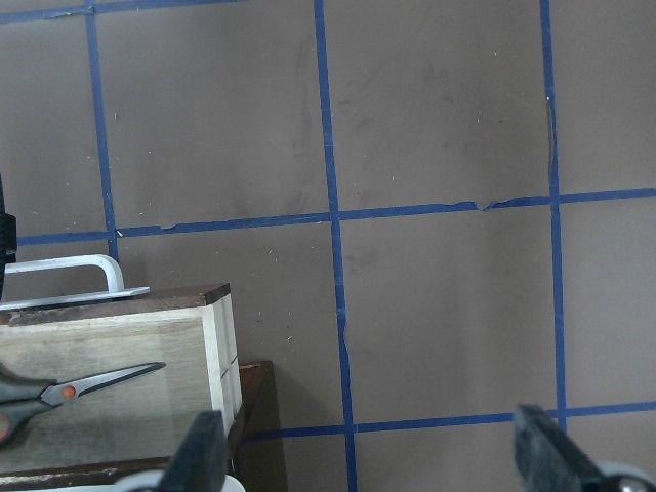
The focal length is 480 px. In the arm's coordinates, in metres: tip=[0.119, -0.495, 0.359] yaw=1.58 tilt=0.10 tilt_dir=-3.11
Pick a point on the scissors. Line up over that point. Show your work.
Scissors: pixel (26, 399)
Where the gripper would land: (345, 297)
Error right in the picture ≈ -0.270 m
Error up in the picture ≈ -0.065 m
Picture right, in the arm's axes = (cos(yaw), sin(yaw)) = (cos(1.58), sin(1.58)) = (-0.009, 1.000)
Picture up, in the arm's axes = (-sin(yaw), cos(yaw)) = (-1.000, -0.009)
Move = error right × picture right + error up × picture up = -0.270 × (-0.009, 1.000) + (-0.065) × (-1.000, -0.009) = (0.067, -0.269) m
Target = tip + move = (0.119, -0.495) + (0.067, -0.269) = (0.186, -0.764) m
Distance to move = √(0.067² + (-0.269)²) = 0.277 m
Lined up before the move (within 0.02 m)? 0.277 ≥ 0.02, so no
